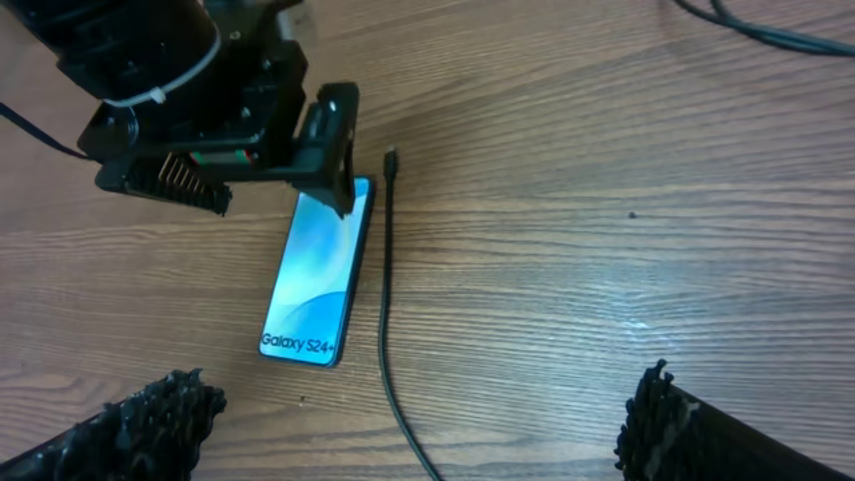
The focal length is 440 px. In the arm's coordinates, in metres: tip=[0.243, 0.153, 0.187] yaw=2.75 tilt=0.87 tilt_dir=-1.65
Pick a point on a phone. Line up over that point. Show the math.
Phone: at (303, 329)
Where the gripper would land: (533, 407)
Gap right in the picture ≈ -0.170 m
Gap up in the picture ≈ 0.056 m
Picture right, in the arm's axes = (cos(yaw), sin(yaw)) = (cos(2.75), sin(2.75)) = (-0.924, 0.382)
Picture up, in the arm's axes = (-sin(yaw), cos(yaw)) = (-0.382, -0.924)
Move = gap right × picture right + gap up × picture up = -0.170 × (-0.924, 0.382) + 0.056 × (-0.382, -0.924) = (0.136, -0.117) m
Target = tip + move = (0.243, 0.153) + (0.136, -0.117) = (0.379, 0.036) m
Length of the move = √(0.136² + (-0.117)²) = 0.179 m
Lined up before the move (within 0.02 m)? 0.179 ≥ 0.02, so no
